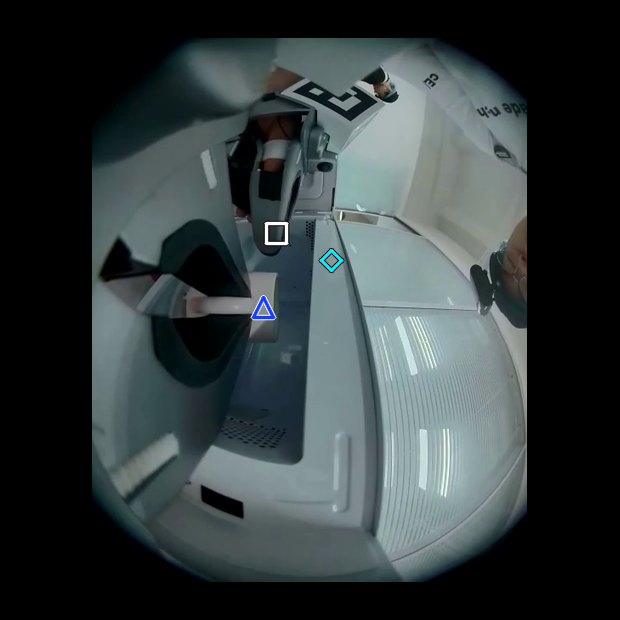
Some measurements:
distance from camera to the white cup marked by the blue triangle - 94 mm
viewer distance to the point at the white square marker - 90 mm
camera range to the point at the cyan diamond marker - 139 mm
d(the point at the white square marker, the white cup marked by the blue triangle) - 59 mm
